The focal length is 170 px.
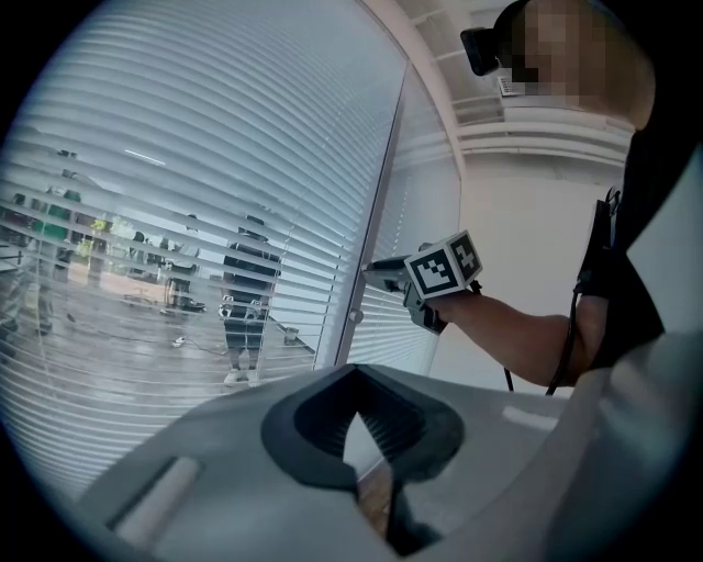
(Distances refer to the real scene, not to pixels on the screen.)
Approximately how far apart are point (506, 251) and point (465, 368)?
3.228 ft

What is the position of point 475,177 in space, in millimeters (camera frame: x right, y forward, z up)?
(1200, 1255, 1016)

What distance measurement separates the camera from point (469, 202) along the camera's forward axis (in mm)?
1263

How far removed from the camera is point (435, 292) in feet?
0.663

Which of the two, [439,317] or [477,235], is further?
[477,235]

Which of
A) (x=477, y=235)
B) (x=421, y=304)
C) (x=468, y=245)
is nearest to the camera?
(x=468, y=245)

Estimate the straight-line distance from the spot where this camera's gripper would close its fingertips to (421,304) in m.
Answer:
0.161

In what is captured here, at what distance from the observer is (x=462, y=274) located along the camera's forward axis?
173 millimetres

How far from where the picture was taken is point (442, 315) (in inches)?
9.43

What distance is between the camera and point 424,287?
0.210m

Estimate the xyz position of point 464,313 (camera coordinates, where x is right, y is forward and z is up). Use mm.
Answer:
(162, 213, -48)

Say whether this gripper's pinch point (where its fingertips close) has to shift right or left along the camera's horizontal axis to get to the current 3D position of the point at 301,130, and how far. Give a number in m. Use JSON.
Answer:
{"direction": "left", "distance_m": 0.108}

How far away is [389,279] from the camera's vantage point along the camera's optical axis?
27.6 cm

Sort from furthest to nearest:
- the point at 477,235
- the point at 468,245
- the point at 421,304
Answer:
the point at 477,235 > the point at 421,304 > the point at 468,245

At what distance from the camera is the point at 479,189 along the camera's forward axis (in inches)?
48.27

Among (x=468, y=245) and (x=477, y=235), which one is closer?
(x=468, y=245)

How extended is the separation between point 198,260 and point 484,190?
1.955 m

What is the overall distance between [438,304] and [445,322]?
0.159 ft

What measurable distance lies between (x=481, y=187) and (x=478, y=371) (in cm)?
159.2

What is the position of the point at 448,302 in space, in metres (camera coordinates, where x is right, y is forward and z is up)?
(0.140, 0.222, -0.032)

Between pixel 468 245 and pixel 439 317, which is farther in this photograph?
pixel 439 317

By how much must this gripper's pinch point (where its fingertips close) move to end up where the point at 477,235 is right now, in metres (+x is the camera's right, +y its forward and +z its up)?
(1.061, 1.096, 0.440)

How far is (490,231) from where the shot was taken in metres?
1.153

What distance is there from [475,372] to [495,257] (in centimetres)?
91.7

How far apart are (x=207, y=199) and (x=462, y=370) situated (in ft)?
4.813

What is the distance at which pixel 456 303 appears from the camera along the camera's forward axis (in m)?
0.217
